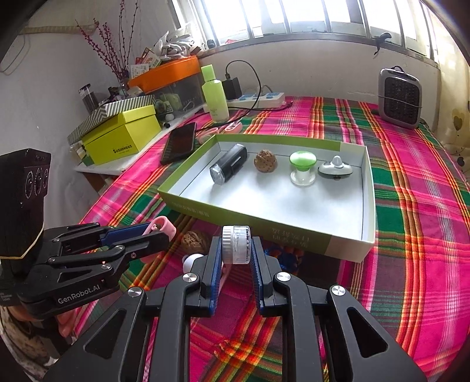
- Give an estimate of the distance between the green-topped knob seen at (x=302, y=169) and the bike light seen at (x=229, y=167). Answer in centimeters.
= 10
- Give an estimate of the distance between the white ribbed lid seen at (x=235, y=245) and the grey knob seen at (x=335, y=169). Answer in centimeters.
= 15
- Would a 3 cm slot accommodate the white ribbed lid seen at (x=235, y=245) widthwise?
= yes
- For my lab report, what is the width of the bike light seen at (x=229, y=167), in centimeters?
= 3
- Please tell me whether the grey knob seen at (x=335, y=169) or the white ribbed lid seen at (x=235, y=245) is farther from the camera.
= grey knob
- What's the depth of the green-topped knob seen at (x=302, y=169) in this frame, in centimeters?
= 20
